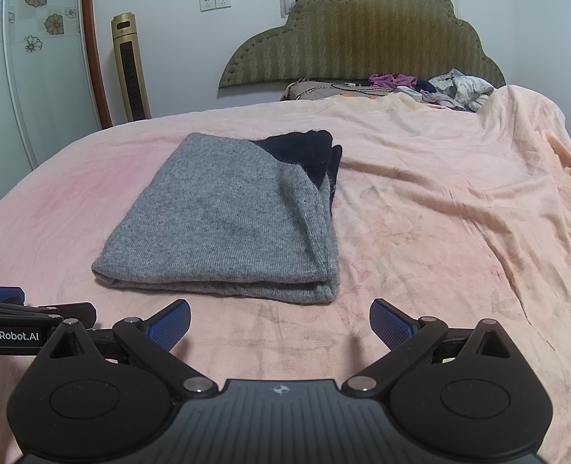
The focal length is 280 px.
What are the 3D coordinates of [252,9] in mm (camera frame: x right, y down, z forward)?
(-169, -1204, 1152)

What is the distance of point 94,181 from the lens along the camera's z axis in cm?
41.3

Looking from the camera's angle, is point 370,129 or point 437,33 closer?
point 370,129

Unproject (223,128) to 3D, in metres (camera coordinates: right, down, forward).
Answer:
(-0.129, -0.219, 0.549)

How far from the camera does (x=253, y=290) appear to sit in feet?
0.651

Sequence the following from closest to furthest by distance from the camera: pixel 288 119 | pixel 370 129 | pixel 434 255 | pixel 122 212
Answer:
pixel 434 255, pixel 122 212, pixel 370 129, pixel 288 119

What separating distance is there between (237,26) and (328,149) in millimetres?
1377

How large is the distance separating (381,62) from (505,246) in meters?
1.568

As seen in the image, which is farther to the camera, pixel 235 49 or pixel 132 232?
pixel 235 49

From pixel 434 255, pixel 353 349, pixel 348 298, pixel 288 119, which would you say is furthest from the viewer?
pixel 288 119

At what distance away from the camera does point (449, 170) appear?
0.347 m

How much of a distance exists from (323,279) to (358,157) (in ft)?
0.726

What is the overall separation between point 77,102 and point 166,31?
62.3 cm

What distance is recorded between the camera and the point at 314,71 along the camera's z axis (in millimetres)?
1366

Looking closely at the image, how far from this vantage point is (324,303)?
19.2cm

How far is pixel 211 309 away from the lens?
195 mm

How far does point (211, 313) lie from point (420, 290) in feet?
0.513

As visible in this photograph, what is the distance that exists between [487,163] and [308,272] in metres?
0.401

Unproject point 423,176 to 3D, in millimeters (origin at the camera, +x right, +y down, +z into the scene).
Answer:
(161, -65, 295)

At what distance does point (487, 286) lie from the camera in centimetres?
18.2

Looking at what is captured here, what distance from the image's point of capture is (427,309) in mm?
175

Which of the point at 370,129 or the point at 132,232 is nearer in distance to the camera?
the point at 132,232

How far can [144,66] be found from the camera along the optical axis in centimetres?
122.8
